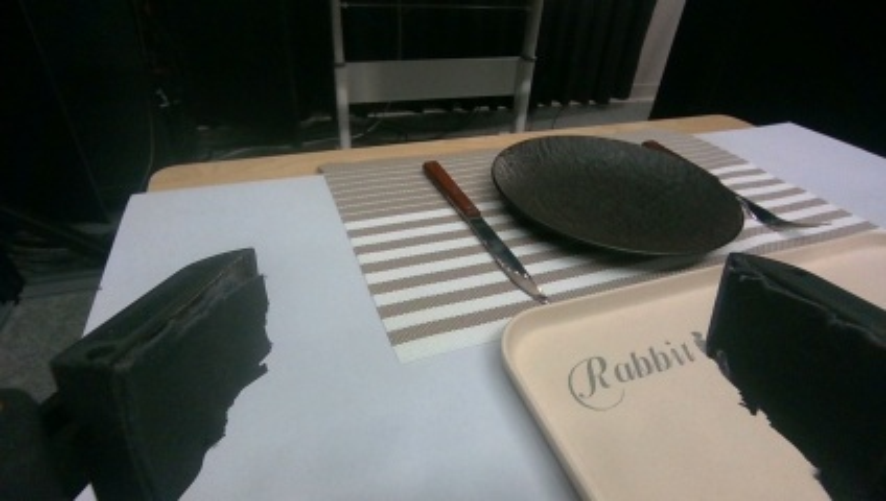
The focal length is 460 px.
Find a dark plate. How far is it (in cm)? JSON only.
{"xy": [613, 193], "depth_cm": 40.8}
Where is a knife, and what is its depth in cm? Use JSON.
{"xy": [506, 259], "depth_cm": 32.8}
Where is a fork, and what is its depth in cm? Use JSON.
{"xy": [757, 211], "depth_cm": 41.3}
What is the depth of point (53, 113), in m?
1.029
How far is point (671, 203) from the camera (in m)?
0.396
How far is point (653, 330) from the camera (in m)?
0.277
